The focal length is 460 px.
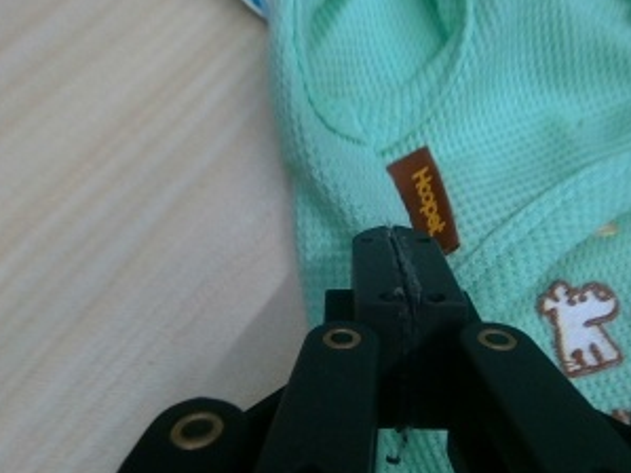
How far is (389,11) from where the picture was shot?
0.452 ft

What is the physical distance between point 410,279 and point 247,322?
0.169ft

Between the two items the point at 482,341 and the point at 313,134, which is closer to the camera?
the point at 482,341

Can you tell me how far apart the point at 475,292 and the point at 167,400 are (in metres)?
0.077

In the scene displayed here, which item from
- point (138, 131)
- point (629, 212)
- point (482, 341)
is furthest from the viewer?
point (138, 131)

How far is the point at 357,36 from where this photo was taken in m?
0.131

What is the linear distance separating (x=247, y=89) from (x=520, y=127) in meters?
0.080

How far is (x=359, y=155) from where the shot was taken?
11.4 cm

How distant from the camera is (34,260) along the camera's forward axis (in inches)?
4.94

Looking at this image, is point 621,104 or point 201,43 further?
point 201,43

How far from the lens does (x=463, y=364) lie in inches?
2.73

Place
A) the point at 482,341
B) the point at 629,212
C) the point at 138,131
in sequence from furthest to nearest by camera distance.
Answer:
1. the point at 138,131
2. the point at 629,212
3. the point at 482,341

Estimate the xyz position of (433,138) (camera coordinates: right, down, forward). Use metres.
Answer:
(0.031, -0.026, 0.120)

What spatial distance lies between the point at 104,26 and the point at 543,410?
162 mm

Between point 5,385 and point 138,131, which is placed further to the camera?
point 138,131

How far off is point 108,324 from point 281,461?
8.5 centimetres

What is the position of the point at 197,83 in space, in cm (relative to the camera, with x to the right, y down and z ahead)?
(-3.6, -4.7, 14.2)

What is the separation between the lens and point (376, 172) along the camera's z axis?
0.372 ft

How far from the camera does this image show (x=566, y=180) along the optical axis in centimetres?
10.8

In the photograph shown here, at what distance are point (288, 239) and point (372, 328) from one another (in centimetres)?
4.7

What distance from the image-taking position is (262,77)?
0.142 metres

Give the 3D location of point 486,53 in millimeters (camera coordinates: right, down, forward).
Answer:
(47, -50, 123)

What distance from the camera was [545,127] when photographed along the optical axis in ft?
0.397
